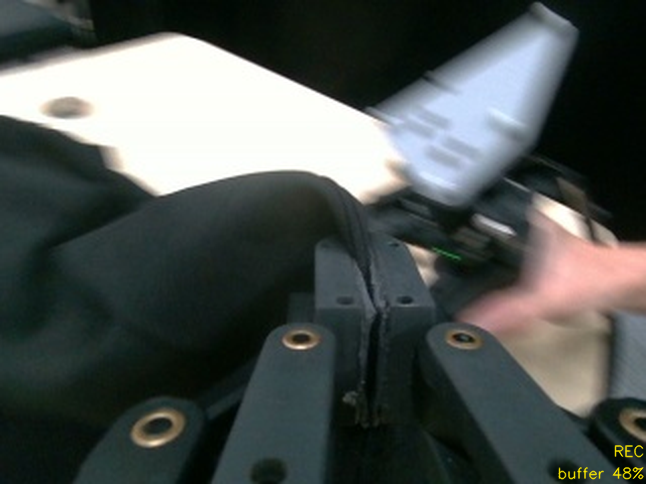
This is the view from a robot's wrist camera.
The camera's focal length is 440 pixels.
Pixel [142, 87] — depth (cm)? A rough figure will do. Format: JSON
{"answer_cm": 48}

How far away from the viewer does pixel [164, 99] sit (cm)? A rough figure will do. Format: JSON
{"answer_cm": 47}

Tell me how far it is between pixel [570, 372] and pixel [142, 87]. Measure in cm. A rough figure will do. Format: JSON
{"answer_cm": 49}

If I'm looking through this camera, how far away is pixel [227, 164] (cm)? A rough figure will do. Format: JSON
{"answer_cm": 41}

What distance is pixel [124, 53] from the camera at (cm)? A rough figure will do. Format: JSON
{"answer_cm": 53}

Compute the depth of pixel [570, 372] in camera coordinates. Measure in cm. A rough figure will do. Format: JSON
{"answer_cm": 31}

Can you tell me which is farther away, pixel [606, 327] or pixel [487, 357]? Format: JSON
{"answer": "pixel [606, 327]"}

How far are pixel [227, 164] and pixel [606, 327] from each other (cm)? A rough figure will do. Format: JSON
{"answer_cm": 35}

